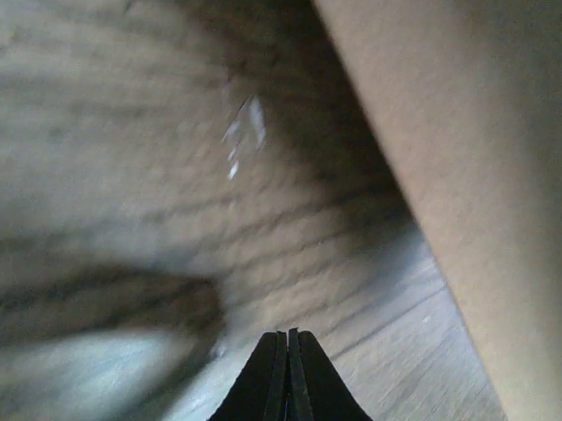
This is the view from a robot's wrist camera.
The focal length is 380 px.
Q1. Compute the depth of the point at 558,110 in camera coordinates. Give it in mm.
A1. The point at 558,110 sits about 64 mm away.

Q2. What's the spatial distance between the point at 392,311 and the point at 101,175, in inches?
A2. Roughly 5.3 in in a straight line.

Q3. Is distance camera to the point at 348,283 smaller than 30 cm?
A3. Yes.

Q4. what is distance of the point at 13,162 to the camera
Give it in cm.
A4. The camera is 6.8 cm from the point at 13,162.

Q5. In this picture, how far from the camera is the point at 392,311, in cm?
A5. Depth: 16.7 cm.

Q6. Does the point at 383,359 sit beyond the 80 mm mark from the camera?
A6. Yes.

